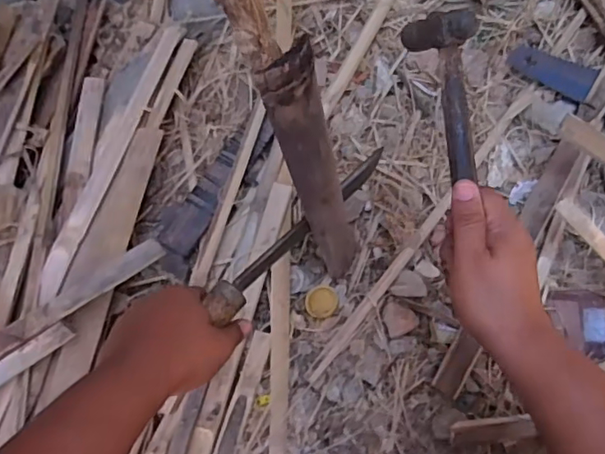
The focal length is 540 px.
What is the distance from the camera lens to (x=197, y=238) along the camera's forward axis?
694 mm

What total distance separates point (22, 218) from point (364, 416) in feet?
1.47

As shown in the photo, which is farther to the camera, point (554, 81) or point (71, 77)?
point (71, 77)

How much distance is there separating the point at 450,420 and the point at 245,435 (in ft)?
0.76

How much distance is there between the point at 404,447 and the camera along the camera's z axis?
62.3 cm

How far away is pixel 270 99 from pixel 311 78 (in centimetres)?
3.3

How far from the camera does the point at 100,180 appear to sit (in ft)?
2.24

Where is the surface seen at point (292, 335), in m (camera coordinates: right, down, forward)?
(-0.006, 0.128, 0.670)

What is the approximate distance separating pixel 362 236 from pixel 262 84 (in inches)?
15.32

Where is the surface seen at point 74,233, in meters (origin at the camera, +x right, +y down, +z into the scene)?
(-0.244, 0.005, 0.667)

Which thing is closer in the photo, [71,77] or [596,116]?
[596,116]

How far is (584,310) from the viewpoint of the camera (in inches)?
23.72

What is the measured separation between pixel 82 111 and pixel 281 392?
1.384 ft

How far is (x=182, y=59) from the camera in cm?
72.1

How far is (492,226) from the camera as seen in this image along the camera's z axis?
1.229 feet

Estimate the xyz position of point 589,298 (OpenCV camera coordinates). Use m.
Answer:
(0.348, 0.088, 0.604)

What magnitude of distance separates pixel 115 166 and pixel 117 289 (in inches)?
5.67

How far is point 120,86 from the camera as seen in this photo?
29.26 inches

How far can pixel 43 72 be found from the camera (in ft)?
2.39

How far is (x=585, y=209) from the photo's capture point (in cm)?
63.5
